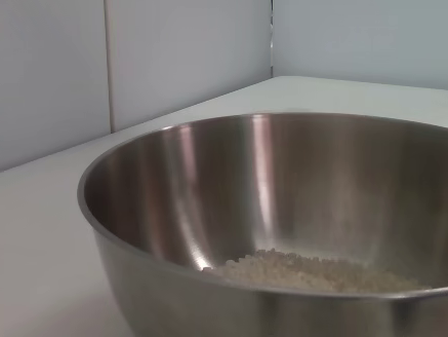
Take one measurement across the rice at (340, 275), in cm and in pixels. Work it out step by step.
Real size ≈ 11.4 cm
Edges: (226, 263), (428, 286)
Apparent size = √((428 - 226)² + (286 - 263)²) = 203 px
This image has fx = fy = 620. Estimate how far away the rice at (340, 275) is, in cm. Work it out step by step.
Depth = focal length × real size / apparent size = 620 × 11.4 / 203 = 34.8 cm
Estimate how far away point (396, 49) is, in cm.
89.5
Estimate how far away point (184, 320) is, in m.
0.22
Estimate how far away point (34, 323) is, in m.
0.34
